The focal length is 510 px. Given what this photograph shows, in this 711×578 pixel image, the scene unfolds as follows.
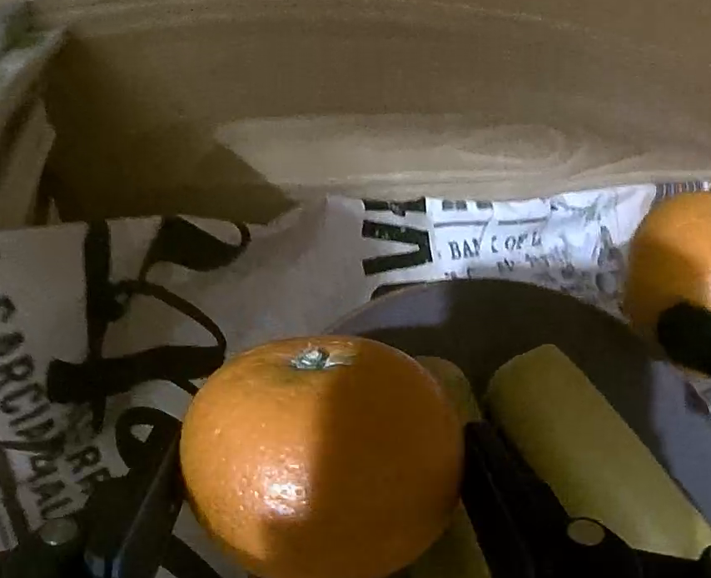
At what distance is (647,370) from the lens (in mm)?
194

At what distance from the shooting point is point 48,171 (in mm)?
180

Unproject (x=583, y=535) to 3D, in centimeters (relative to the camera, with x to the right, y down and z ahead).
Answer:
(3.7, 3.9, 6.9)

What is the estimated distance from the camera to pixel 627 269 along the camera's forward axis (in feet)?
0.50

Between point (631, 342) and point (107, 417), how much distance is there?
21.1 centimetres

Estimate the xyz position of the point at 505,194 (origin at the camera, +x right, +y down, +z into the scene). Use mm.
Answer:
(81, -51, 263)

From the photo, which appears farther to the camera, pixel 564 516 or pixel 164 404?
pixel 164 404

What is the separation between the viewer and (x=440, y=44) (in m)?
0.19

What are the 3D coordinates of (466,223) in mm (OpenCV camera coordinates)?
(58, -34, 259)

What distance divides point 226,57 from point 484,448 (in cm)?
16.1

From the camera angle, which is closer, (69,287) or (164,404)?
(69,287)

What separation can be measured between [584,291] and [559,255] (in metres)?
0.03

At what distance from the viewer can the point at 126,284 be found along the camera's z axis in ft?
0.42

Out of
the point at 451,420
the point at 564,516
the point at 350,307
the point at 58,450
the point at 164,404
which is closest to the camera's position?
the point at 564,516

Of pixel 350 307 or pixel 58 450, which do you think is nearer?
pixel 58 450

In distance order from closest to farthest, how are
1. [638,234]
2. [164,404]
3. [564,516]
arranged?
[564,516], [638,234], [164,404]

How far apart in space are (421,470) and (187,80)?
0.530ft

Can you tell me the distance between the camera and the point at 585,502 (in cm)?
13.7

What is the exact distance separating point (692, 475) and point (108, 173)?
10.68 inches

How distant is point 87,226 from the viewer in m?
0.11

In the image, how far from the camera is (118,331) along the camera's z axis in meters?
0.14

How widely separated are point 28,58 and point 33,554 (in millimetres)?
126

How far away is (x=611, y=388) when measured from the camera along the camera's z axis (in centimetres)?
19.2
